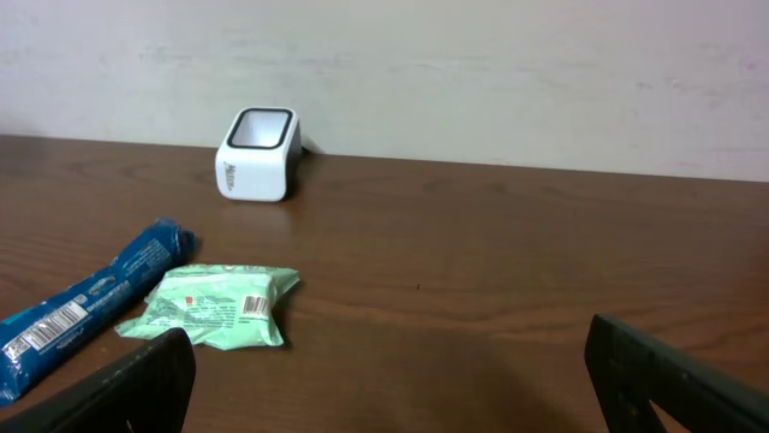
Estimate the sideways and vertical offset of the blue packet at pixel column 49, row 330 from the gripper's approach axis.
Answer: left 23.9 centimetres, down 11.9 centimetres
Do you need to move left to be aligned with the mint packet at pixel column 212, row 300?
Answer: yes
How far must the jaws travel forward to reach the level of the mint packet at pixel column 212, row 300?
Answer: 17.3 centimetres
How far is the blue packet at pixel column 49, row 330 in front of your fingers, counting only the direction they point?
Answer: 14.5 centimetres
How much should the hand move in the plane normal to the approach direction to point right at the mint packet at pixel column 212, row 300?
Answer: left 13.2 centimetres, down 11.3 centimetres
